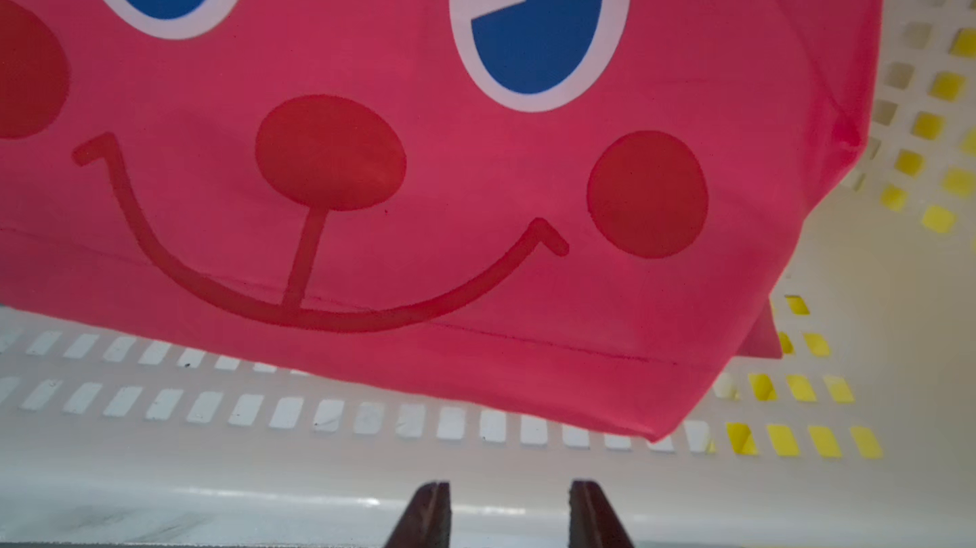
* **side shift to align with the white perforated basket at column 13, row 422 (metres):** 0.123 left
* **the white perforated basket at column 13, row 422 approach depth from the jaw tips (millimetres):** 18
